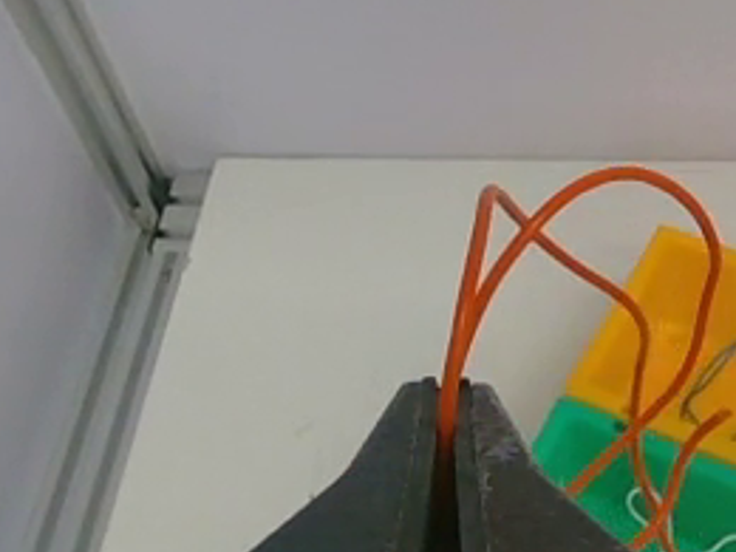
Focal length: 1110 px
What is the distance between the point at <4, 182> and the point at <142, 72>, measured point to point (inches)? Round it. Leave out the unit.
5

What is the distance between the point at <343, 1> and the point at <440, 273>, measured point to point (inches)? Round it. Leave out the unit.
7

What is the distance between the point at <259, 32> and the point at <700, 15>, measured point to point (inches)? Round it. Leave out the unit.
10

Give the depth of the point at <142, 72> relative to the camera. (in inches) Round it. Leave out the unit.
28

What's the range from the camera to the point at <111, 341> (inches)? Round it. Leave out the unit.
29

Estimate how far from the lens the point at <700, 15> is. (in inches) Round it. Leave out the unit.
24

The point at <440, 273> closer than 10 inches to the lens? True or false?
false

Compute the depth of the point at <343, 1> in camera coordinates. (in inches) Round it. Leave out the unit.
25

